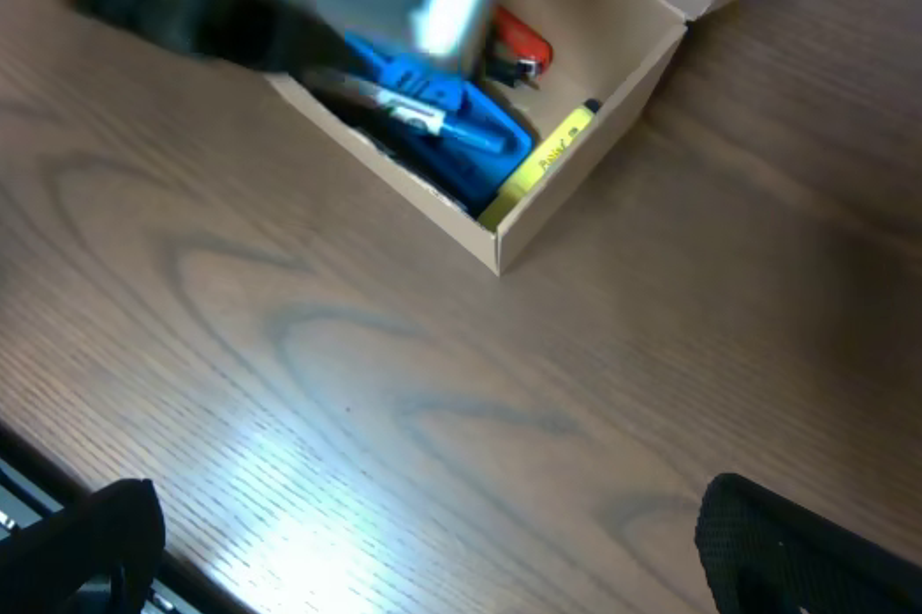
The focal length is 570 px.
Input: Does the box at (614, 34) lie left or right of the jaws?
Output: right
Input: What's the distance from my viewpoint to the box (inches)? Just the number.
Output: 12.3
Input: In the wrist image, what vertical offset does the box have from the end effector's pointing axis (inches)?
Output: up: 3.1
